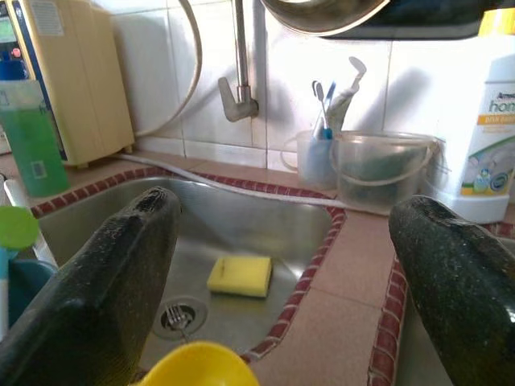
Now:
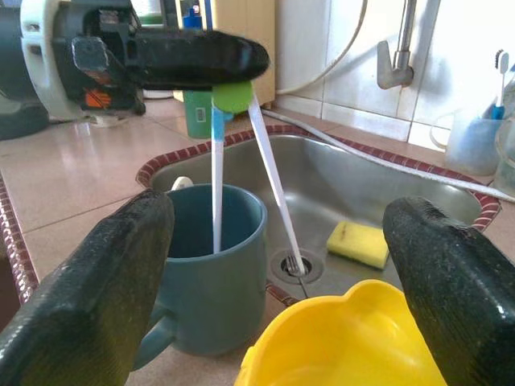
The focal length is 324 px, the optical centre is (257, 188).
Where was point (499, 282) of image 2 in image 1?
on the gripper
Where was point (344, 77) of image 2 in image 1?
[199, 113]
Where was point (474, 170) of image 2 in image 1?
[322, 186]
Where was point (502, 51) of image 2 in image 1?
[315, 81]
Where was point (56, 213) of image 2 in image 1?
out of view
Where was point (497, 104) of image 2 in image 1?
[325, 127]
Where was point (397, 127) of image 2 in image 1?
[255, 156]
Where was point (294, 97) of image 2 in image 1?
[154, 138]
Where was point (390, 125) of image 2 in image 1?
[250, 155]
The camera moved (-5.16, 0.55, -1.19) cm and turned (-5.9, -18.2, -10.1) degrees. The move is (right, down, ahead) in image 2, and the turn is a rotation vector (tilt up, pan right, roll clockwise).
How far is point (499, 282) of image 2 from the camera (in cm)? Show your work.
In image 1: it moves with the camera, so can't triangulate
Estimated depth ≈ 5.8 cm
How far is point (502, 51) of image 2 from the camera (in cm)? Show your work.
In image 1: (315, 81)
Lens distortion: small
Without the rotation = (315, 81) rotated by (5.9, 18.2, 10.1) degrees = (462, 50)
Parallax in x = 462 − 502 = -40 px
Pixels from centre = 462 − 257 = 205 px
Depth = (focal length × move right − pixels from centre × move ahead) / parallax = (324 × (-5.16) − 205 × (-1.19)) / (-40) = (-1671.84 − (-243.95)) / (-40) = -1427.89 / (-40) = 35.7 cm
